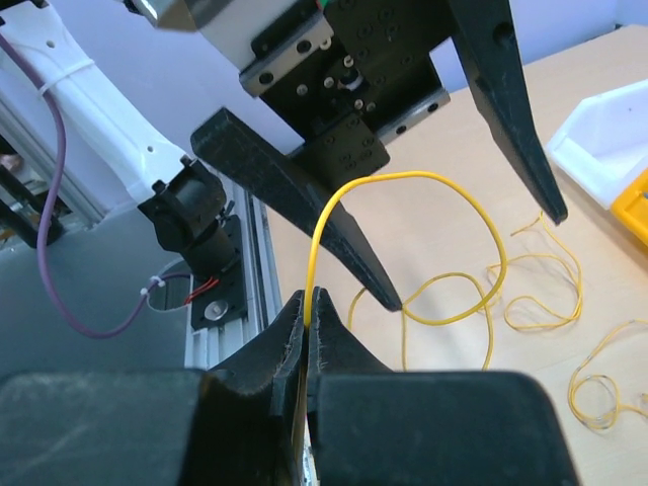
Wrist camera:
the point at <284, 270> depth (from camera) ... 49.9 cm.
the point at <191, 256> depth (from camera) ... 48.4 cm.
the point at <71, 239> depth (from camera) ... 72.1 cm.
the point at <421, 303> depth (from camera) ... 40.4 cm.
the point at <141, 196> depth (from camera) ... 41.8 cm.
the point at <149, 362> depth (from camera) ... 45.7 cm.
